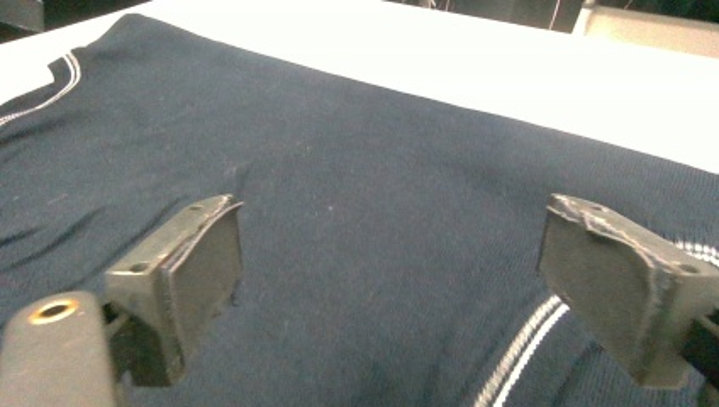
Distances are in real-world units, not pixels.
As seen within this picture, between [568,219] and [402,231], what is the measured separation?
0.353ft

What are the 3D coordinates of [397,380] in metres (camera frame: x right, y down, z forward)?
(0.014, 0.065, 0.133)

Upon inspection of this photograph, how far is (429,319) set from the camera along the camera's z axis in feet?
0.50

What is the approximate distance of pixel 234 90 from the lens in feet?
0.98

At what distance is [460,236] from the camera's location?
18.2 cm

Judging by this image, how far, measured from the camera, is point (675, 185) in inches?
7.77

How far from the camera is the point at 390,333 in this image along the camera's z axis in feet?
0.48

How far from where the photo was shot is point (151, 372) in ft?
0.22

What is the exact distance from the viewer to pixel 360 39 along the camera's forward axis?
0.39 metres

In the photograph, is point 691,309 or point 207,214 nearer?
point 691,309

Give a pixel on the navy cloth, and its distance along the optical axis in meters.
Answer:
(365, 144), 0.239 meters

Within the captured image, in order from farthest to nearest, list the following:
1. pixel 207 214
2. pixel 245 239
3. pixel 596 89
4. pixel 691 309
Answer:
pixel 596 89, pixel 245 239, pixel 207 214, pixel 691 309

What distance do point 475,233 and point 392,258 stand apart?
0.04 meters

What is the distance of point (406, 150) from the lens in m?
0.23

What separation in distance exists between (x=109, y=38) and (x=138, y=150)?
0.614ft

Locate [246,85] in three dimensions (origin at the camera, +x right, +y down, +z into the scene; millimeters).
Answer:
(-92, -97, 303)

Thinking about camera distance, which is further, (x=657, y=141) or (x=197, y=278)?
(x=657, y=141)

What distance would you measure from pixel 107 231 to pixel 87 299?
6.13 inches
